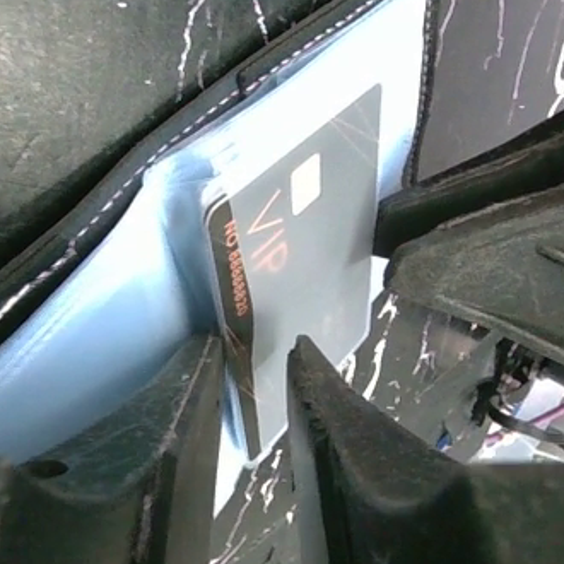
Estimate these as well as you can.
Hey, is the hand aimed at the black card marked VIP at (317, 233) to within about 10mm?

no

Give the along-axis distance from the fingertip plane to the black card marked VIP at (317, 233). Give it in mm. Just the number.

18

